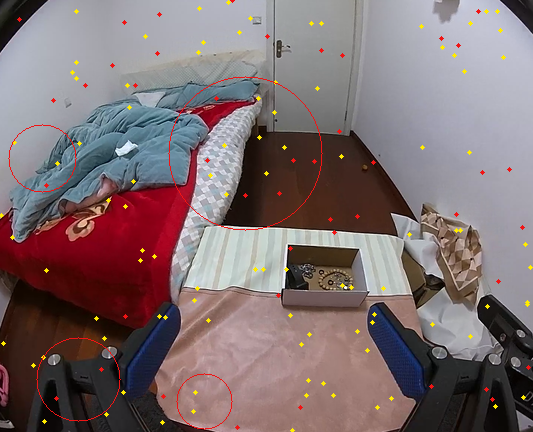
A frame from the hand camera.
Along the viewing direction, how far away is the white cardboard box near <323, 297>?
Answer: 44.3cm
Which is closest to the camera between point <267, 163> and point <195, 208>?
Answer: point <195, 208>
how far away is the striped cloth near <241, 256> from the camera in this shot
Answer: 58.5cm
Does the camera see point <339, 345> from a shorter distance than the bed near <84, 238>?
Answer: yes
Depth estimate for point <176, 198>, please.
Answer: 69.5cm
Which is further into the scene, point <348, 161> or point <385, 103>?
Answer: point <348, 161>
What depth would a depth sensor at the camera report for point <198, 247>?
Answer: 60.9cm
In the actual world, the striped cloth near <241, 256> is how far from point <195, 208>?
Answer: 23.4cm
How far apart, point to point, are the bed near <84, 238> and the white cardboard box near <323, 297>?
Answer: 71.6cm
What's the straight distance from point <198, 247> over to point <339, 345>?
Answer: 43.6cm
